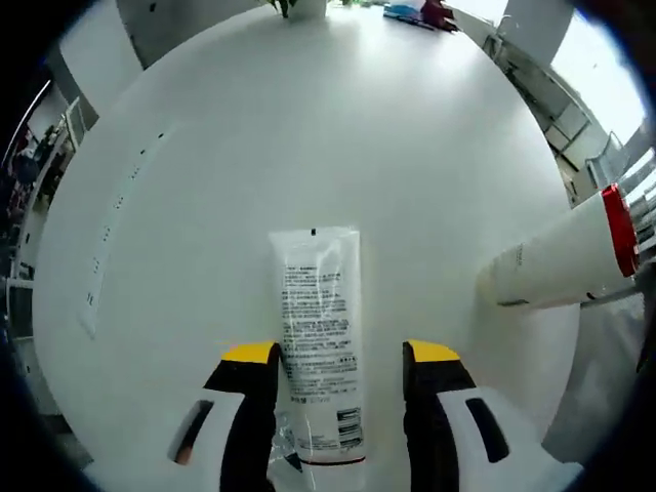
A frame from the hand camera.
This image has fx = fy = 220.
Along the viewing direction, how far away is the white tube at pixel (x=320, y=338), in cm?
Approx. 11.3 centimeters

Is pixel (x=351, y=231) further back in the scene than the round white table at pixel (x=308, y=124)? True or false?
False

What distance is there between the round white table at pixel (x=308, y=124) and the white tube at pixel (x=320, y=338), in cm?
Approx. 18.7 centimeters

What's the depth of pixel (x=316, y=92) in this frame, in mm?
Approx. 207 millimeters

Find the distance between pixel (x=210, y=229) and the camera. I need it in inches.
Approx. 6.0 inches

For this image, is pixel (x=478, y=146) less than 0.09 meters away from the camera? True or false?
False

